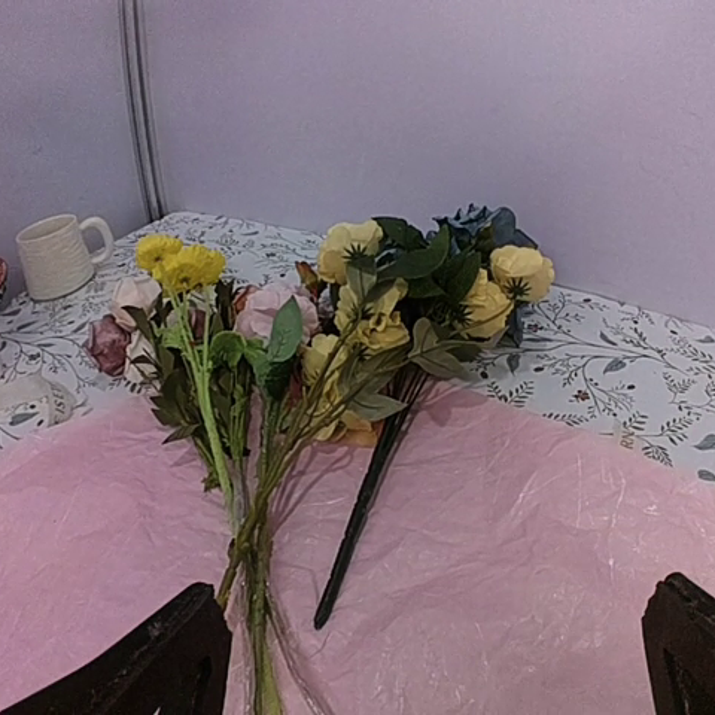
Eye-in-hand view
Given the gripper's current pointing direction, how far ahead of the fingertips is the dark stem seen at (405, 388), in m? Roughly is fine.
roughly 0.27 metres
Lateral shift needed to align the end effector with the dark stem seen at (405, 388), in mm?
left: 18 millimetres
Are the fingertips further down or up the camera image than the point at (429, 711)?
up
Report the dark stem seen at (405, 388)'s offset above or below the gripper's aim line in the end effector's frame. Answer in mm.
down: 98 millimetres
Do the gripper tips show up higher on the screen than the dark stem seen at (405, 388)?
no
